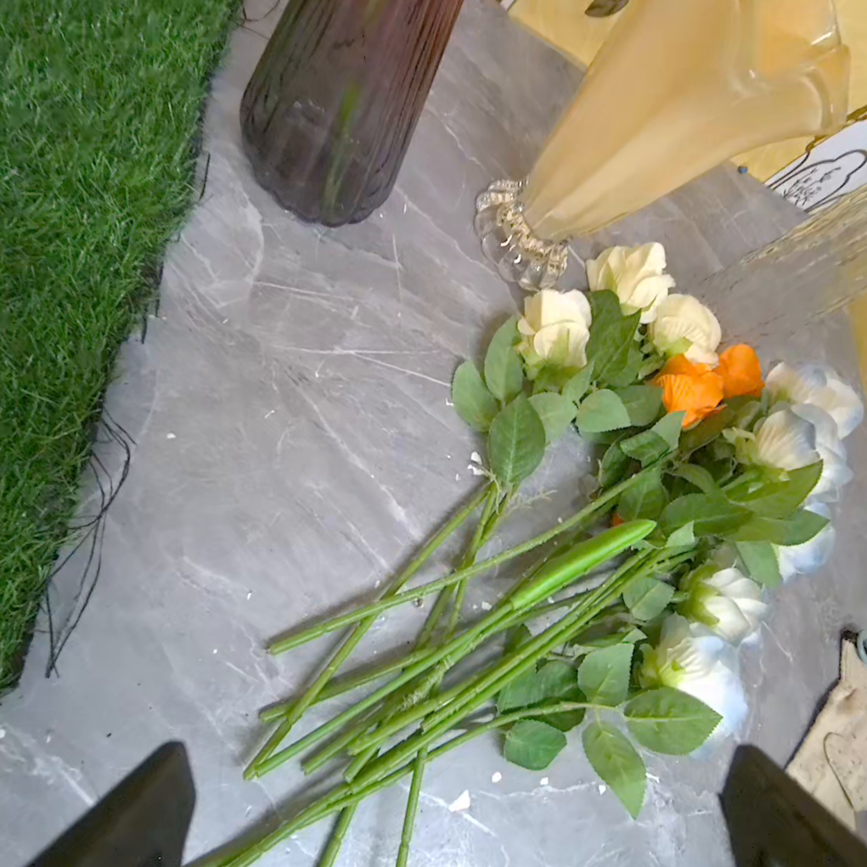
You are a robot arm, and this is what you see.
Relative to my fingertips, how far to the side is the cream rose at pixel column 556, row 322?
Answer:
77 mm to the right
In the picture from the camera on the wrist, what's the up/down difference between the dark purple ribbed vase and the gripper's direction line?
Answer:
117 mm up
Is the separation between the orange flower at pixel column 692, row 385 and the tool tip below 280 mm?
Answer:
no
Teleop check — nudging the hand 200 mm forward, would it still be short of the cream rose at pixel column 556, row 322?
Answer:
yes
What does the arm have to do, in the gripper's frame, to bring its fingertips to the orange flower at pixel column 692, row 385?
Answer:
200 mm to the right, 77 mm down, 379 mm forward
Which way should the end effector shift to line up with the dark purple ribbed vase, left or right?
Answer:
left
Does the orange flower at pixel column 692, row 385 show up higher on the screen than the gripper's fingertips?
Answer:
yes
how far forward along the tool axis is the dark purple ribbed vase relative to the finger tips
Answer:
288 mm
